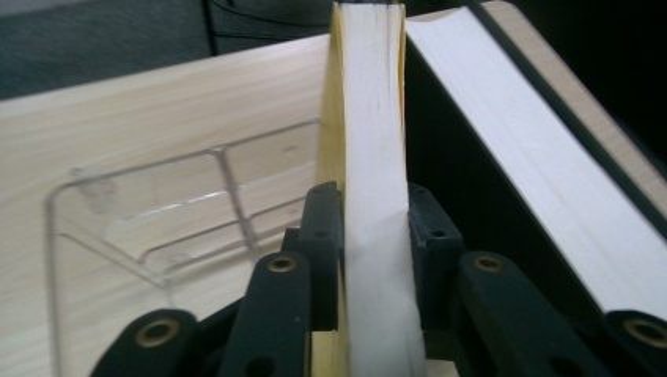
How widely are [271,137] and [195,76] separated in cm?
23.0

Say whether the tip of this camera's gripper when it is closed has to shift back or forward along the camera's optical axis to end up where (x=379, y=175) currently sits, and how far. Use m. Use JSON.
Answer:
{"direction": "back", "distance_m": 0.021}

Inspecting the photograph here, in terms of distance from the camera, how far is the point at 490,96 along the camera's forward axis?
126mm

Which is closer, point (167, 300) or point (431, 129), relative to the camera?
point (431, 129)

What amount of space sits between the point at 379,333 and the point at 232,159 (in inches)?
5.40

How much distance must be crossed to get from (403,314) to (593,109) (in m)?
0.473

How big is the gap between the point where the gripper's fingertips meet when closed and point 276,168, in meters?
0.116

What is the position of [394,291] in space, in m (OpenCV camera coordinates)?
(0.014, 0.025, 0.082)

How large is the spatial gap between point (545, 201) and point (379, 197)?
0.194ft

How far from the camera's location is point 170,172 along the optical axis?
0.589 feet

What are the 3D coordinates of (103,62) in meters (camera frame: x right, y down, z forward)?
(-0.778, -0.428, 1.142)

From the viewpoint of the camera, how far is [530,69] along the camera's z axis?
0.133 m

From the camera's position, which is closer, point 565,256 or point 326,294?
point 326,294

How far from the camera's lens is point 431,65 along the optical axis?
4.99 inches

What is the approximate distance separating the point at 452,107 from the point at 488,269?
7.3cm

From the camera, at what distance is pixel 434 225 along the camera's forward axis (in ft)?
0.267

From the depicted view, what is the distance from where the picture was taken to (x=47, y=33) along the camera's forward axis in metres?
1.160

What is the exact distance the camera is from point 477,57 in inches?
5.27

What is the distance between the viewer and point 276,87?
14.72 inches

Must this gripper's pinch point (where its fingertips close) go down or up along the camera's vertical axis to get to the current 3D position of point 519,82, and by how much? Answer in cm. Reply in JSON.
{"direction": "up", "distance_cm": 4.8}

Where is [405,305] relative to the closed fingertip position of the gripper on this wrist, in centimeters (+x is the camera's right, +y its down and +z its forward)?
(0.7, 2.0, -3.3)

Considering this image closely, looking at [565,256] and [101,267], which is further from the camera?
[101,267]

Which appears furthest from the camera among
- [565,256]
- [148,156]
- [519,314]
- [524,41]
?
[524,41]

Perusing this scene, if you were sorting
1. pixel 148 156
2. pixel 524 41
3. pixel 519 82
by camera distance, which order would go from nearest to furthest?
pixel 519 82, pixel 148 156, pixel 524 41

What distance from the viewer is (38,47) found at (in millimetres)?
1132

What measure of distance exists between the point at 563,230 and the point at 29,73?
1491 mm

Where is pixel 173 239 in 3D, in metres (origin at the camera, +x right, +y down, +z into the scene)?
(-0.138, 0.044, 0.293)
